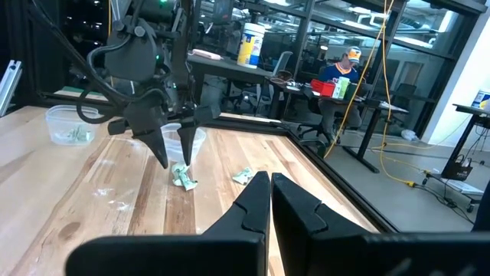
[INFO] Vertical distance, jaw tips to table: 19.4 centimeters
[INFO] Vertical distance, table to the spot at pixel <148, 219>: 0.0 centimeters
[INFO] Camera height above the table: 24.7 centimeters
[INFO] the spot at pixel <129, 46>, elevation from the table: 21.5 centimeters
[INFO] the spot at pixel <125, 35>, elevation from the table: 22.6 centimeters
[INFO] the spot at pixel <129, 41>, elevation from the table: 22.1 centimeters
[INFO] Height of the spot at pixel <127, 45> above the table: 21.6 centimeters
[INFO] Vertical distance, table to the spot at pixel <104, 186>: 0.0 centimeters
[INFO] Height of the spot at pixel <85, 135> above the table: 1.7 centimeters
